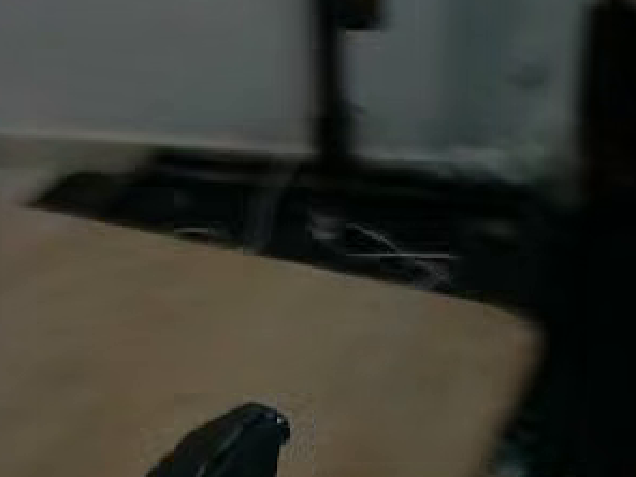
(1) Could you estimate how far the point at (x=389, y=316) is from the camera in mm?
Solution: approx. 412 millimetres
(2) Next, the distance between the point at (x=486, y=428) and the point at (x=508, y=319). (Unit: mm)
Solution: approx. 75 millimetres
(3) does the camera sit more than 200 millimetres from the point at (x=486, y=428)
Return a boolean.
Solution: true
